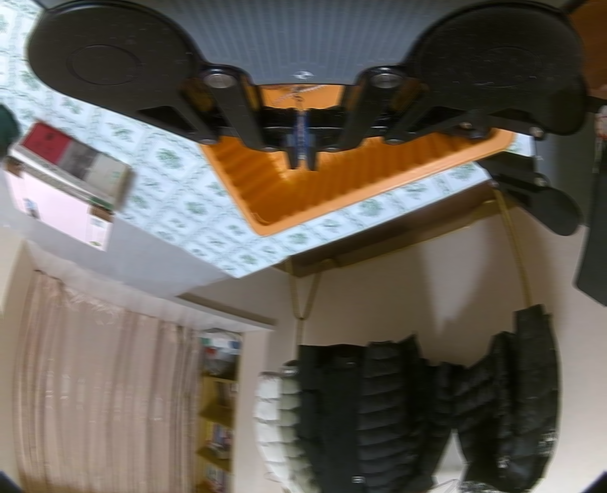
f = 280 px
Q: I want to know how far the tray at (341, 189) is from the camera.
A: Approximately 0.230 m.
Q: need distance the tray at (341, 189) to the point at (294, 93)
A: Approximately 0.105 m.
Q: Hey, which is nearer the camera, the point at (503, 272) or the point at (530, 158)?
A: The point at (530, 158).
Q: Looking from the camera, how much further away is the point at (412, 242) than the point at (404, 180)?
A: Approximately 1.200 m.
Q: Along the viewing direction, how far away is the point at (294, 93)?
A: Approximately 0.245 m.
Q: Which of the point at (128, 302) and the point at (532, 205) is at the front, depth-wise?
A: The point at (532, 205).
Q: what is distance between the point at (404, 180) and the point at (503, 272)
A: Approximately 1.159 m.
